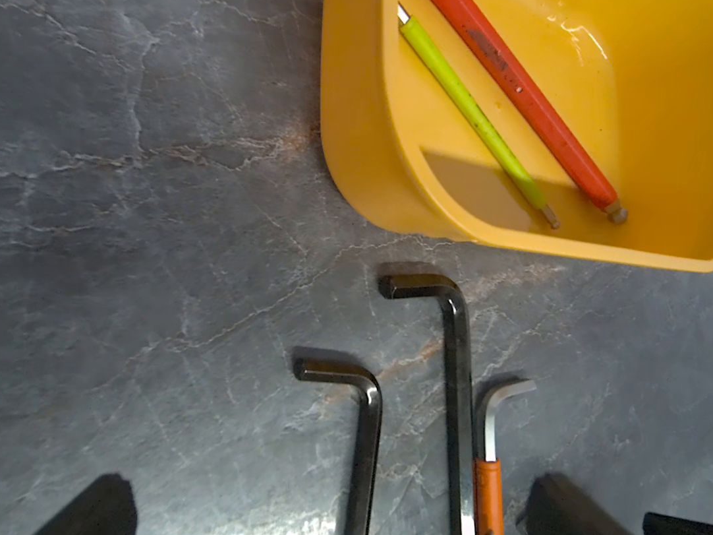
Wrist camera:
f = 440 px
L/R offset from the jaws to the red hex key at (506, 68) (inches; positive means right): 4
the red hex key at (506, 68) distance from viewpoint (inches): 9
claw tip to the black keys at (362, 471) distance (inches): 4
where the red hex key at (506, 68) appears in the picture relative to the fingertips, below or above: above
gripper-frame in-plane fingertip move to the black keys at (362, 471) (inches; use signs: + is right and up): [1, -3]
